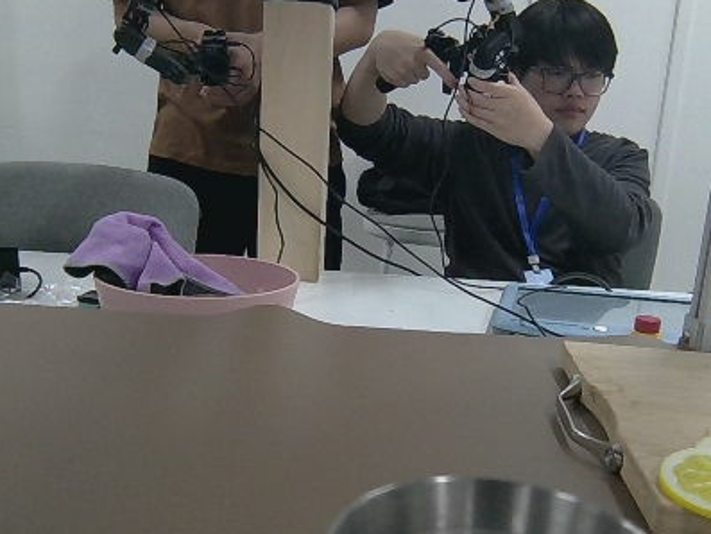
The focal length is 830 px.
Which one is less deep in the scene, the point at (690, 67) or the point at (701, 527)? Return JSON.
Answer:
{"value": "point at (701, 527)"}
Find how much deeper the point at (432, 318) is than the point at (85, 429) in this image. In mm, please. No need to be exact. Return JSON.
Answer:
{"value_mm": 656}
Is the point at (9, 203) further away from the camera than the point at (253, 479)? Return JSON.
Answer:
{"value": true}
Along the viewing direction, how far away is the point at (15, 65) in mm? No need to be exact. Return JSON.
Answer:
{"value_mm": 2427}
